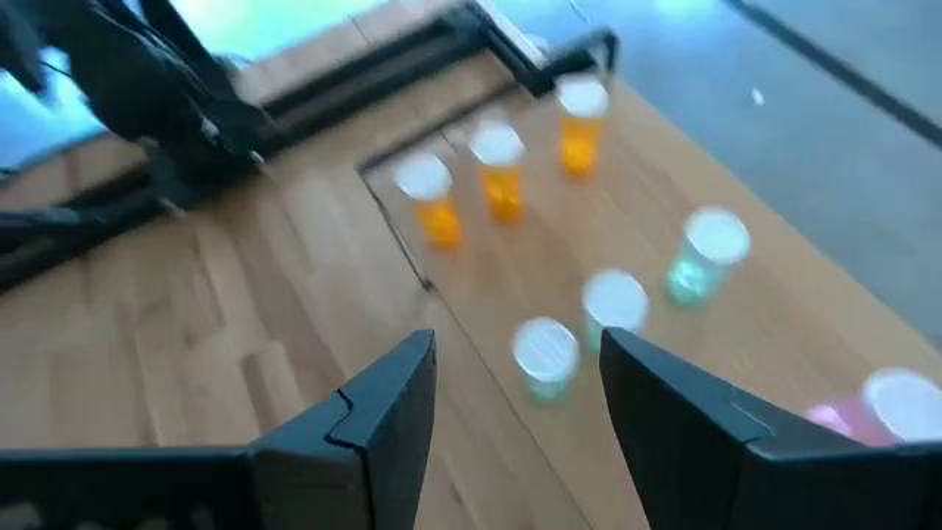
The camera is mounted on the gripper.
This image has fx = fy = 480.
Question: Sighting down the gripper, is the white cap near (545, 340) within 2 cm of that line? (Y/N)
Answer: N

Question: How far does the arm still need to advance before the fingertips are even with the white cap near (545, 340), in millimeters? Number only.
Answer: 85

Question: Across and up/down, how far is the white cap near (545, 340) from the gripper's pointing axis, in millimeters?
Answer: 17 to the right, 47 down

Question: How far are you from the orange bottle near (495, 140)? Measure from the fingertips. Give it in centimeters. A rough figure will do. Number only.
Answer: 17

